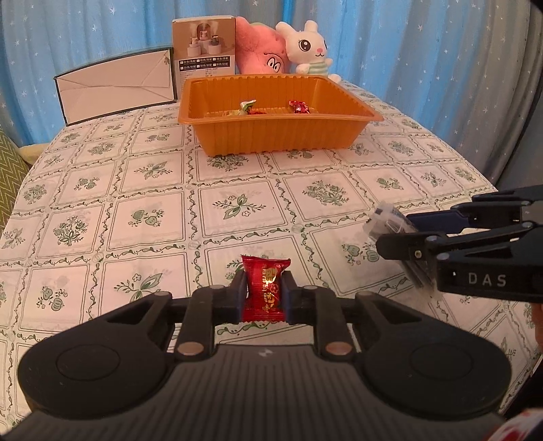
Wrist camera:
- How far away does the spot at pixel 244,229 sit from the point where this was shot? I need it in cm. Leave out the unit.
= 25
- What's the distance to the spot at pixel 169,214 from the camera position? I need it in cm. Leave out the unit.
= 26
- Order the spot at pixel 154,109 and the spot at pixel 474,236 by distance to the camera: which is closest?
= spot at pixel 474,236
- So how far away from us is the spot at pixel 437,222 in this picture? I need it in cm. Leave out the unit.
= 17
